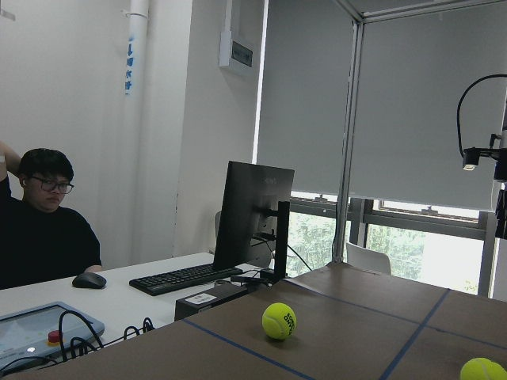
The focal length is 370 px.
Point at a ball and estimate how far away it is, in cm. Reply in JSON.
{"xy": [279, 317], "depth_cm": 70.9}
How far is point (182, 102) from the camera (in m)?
2.395
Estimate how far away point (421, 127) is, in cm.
242.8
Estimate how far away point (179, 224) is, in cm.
244.0
